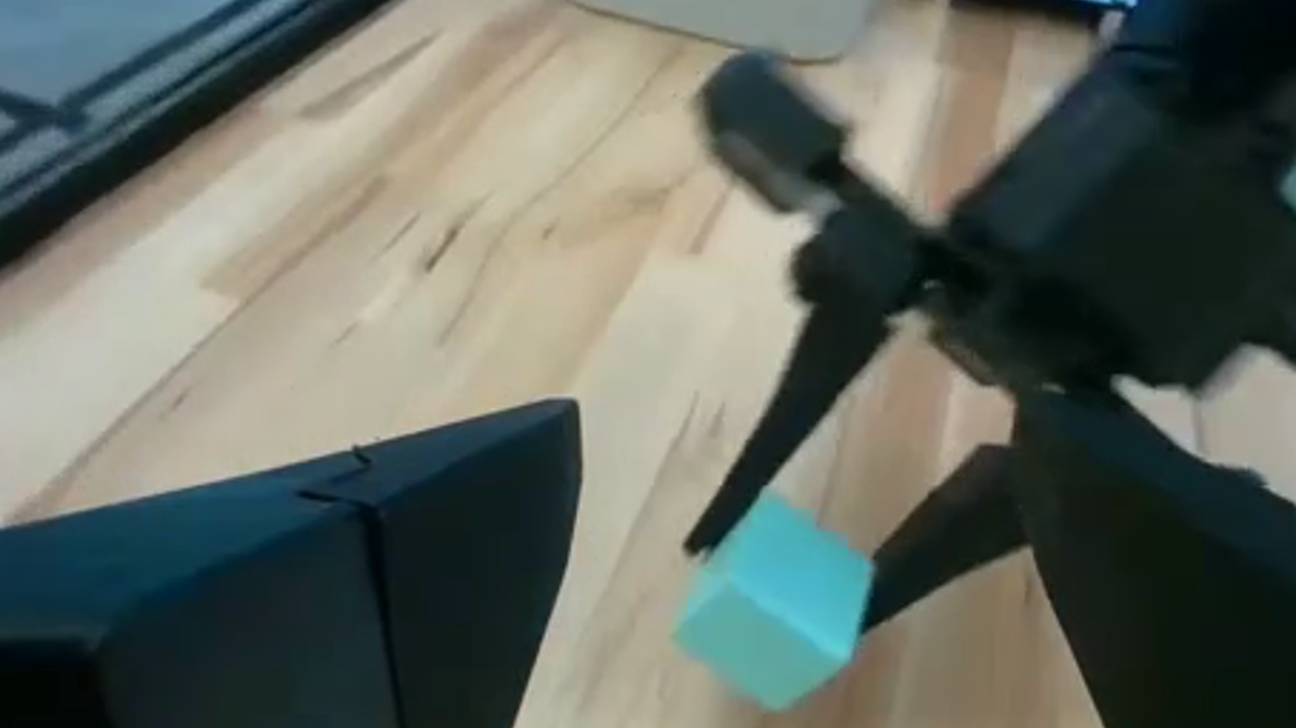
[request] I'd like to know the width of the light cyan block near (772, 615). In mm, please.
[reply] 37 mm
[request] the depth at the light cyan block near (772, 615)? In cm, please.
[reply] 20.3 cm
